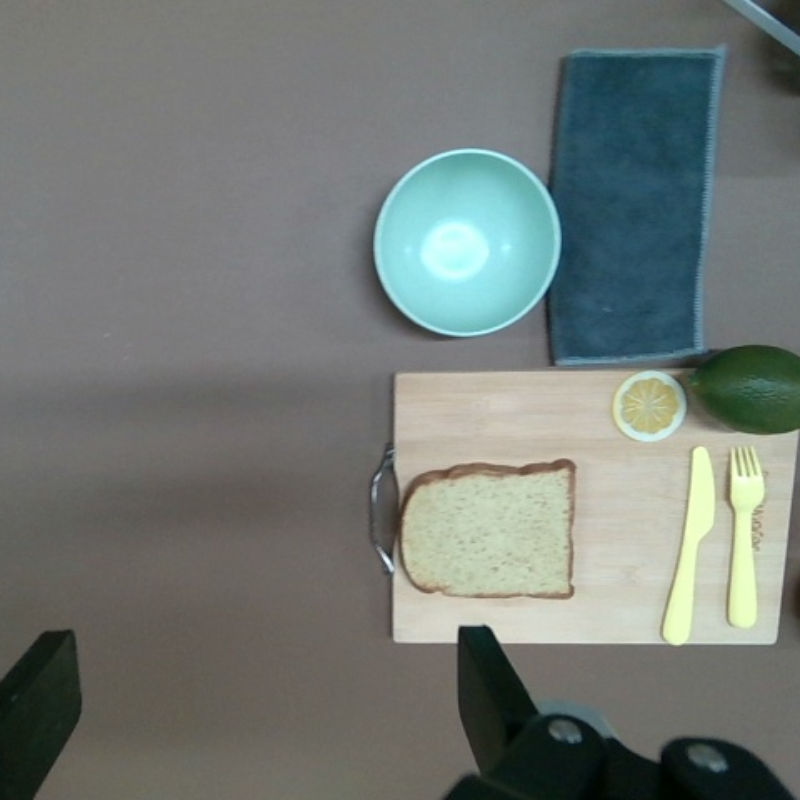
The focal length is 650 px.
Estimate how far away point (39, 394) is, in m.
0.550
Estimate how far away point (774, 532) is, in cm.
53.6
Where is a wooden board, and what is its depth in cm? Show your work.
Pixel: (454, 417)
Edge pixels: (594, 643), (595, 371)
Size in pixels = √((595 − 594)² + (643 − 371)²) = 272 px
True size ≈ 23.7 cm
Distance = focal length × true size ÷ size in pixels = 650 × 23.7 ÷ 272 = 56.6 cm
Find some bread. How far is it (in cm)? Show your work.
Pixel: (484, 525)
Edge pixels: (400, 528), (570, 528)
Size in pixels = 570 − 400 = 170 px
True size ≈ 14.4 cm
Distance = focal length × true size ÷ size in pixels = 650 × 14.4 ÷ 170 = 55.1 cm
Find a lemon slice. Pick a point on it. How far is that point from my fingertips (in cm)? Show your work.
Where the fingertips would meet: pixel (269, 637), depth ≈ 16.4 cm
Lemon slice: pixel (650, 399), depth ≈ 51.9 cm
Ahead = object depth − fingertip depth = 51.9 − 16.4 = 35.5 cm
Right of the fingertips ≈ 28.5 cm
Down from the fingertips ≈ -6.3 cm
Straight-line distance = √(ahead² + right² + down²) = √(35.5² + 28.5² + (-6.3)²) = 46.0 cm
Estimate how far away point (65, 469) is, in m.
0.559
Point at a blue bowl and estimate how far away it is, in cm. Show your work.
Pixel: (469, 224)
Edge pixels: (466, 149), (466, 335)
Size in pixels = 335 − 149 = 186 px
True size ≈ 13.4 cm
Distance = focal length × true size ÷ size in pixels = 650 × 13.4 ÷ 186 = 46.8 cm
